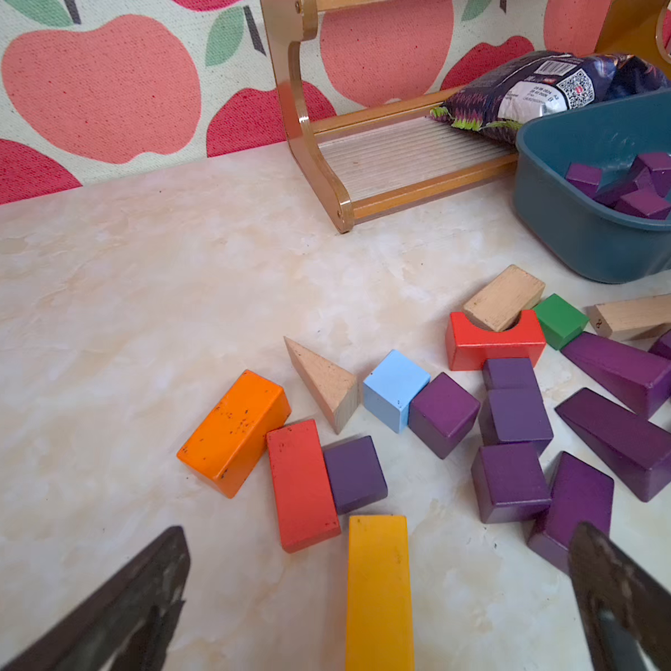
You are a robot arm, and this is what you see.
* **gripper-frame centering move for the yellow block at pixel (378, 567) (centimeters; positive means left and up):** -0.2, -8.6
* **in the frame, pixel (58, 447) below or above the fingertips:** above
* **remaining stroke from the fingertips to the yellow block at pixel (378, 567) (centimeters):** 4.8
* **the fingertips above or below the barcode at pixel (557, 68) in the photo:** below
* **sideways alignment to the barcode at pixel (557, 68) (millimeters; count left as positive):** -185
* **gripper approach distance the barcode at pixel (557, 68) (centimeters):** 38.4
